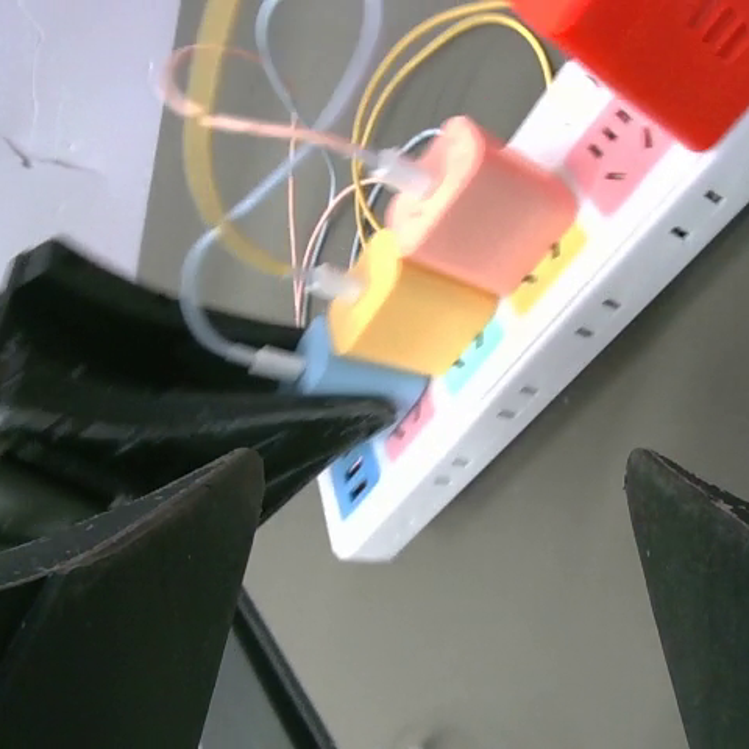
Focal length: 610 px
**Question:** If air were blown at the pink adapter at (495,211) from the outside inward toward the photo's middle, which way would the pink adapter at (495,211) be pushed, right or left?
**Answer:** left

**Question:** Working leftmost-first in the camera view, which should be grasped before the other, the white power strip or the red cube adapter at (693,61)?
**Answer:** the white power strip

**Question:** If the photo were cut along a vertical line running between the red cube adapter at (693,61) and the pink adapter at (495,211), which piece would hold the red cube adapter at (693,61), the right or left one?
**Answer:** right

